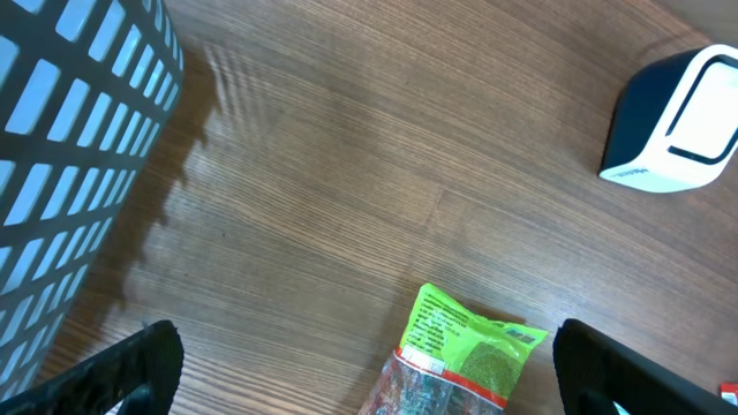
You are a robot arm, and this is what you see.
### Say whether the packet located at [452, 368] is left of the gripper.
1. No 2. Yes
1.

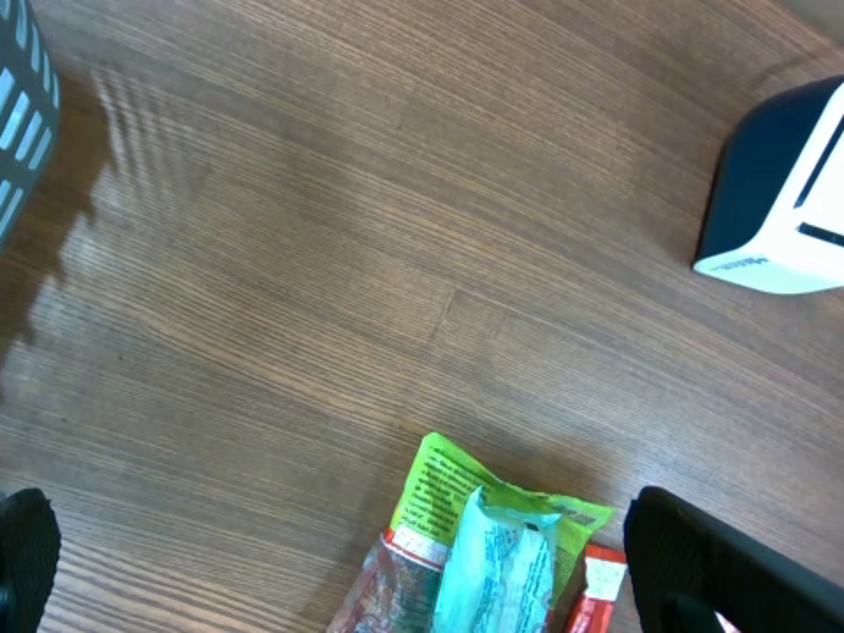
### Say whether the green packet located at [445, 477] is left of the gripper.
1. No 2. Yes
1.

